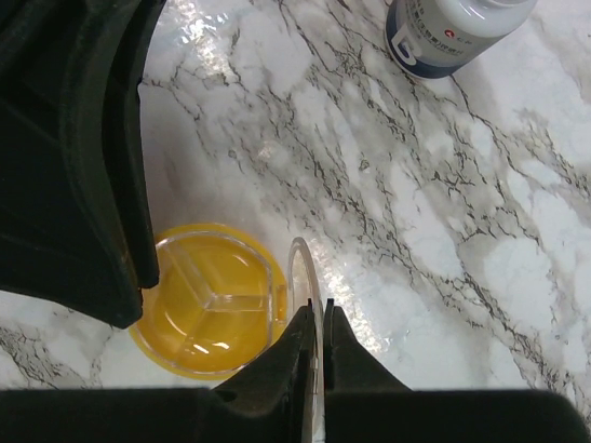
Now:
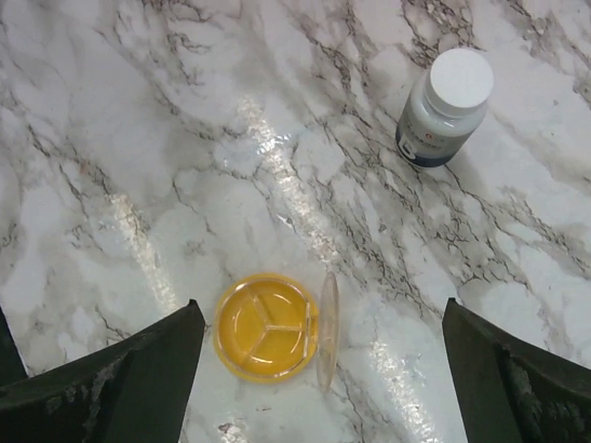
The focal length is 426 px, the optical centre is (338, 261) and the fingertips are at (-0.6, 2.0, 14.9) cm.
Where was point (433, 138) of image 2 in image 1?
[456, 38]
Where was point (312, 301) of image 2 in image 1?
[275, 268]
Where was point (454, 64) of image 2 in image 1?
out of view
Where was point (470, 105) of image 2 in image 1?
out of view
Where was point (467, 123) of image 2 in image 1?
[509, 17]
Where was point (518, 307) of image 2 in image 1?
[525, 268]
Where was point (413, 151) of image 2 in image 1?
[414, 54]
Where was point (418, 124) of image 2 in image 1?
[436, 13]
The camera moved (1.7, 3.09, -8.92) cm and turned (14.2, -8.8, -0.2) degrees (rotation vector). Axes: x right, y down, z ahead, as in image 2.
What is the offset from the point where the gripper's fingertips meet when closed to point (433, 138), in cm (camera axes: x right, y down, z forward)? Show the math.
Same point in image 1: (456, 38)
Lens distortion: small
Without the rotation = (456, 38) rotated by (-14.2, 8.8, 0.2) degrees = (516, 152)
Shift in x = 516 - 433 = 83 px
Pixels from centre = 516 - 338 = 178 px
Depth = (focal length × move right - pixels from centre × move ahead) / shift = (426 × 1.7 - 178 × (-8.92)) / 83 = (724.2 - (-1587.76)) / 83 = 2311.96 / 83 = 27.9 cm
Right of the camera = (x - centre x) × depth / focal length = (433 - 338) × 27.9 / 426 = 6.2 cm
Down from the camera = (y - centre y) × depth / focal length = (138 - 261) × 27.9 / 426 = -8.1 cm
From the fingertips = (right, down, depth) - fingertips = (6.2, -8.1, 27.9) - (-0.6, 2.0, 14.9) = (6.8, -10.1, 13.0) cm
Would the fingertips close on that exact spot? no
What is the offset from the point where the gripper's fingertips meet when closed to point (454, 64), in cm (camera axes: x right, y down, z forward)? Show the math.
Same point in image 1: out of view, so can't triangulate
Estimated depth ≈ 25.0 cm
Right of the camera = (x - centre x) × depth / focal length = (454 - 338) × 25.0 / 426 = 6.8 cm
Down from the camera = (y - centre y) × depth / focal length = (64 - 261) × 25.0 / 426 = -11.6 cm
From the fingertips = (right, down, depth) - fingertips = (6.8, -11.6, 25.0) - (-0.6, 2.0, 14.9) = (7.4, -13.6, 10.1) cm
Would the fingertips close on that exact spot? no
